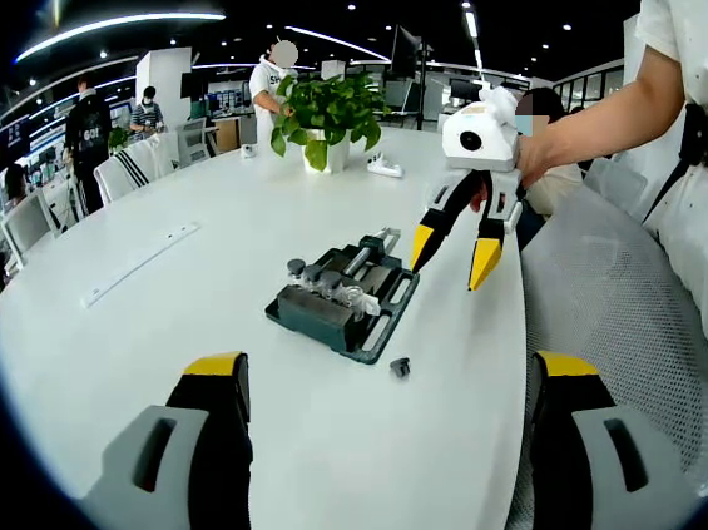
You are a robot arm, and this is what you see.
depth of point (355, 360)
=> 244 millimetres.
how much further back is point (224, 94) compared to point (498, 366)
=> 4444 millimetres.
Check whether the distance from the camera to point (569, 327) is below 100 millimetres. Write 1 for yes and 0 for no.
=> 0
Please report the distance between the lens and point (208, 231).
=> 457 millimetres.
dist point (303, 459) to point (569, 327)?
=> 306 millimetres.
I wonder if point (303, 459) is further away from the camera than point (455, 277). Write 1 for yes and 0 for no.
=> 0
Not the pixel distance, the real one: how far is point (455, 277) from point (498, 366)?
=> 149 millimetres.
